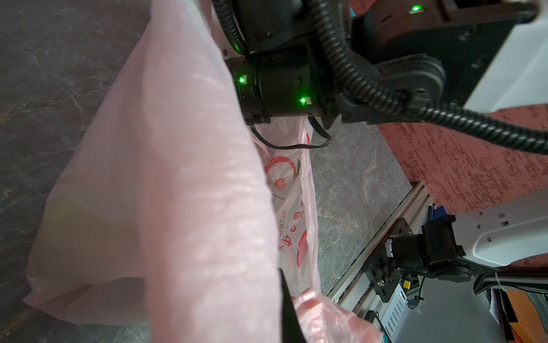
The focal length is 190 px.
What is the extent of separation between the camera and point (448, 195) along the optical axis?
1.879ft

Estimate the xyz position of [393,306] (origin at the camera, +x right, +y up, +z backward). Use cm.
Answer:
(23.4, -24.4, -36.9)

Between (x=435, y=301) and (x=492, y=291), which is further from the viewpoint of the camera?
(x=492, y=291)

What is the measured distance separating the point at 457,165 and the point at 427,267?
0.383 metres

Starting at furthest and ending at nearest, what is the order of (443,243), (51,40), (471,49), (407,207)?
(407,207), (443,243), (51,40), (471,49)

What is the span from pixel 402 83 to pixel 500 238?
277 millimetres

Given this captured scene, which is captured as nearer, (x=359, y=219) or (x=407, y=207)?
(x=359, y=219)

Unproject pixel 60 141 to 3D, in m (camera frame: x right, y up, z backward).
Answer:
(-0.232, 0.030, -0.210)

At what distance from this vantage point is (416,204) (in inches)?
21.57

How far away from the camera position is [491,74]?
90 mm

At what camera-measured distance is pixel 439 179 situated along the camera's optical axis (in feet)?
1.899

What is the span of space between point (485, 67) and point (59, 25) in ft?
1.410

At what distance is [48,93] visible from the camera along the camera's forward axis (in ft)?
0.721

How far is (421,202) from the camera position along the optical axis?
1.863 ft

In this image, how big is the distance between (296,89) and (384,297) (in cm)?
40.9

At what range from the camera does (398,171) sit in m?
0.568

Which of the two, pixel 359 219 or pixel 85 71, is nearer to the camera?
pixel 85 71

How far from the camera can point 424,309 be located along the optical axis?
411 mm

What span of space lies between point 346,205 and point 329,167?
0.082 metres

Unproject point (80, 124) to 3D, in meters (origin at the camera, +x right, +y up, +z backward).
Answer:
(-0.224, 0.050, -0.225)

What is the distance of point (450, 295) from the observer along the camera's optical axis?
47.3 cm

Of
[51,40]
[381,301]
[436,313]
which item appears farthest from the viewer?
[436,313]

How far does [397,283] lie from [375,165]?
0.851ft
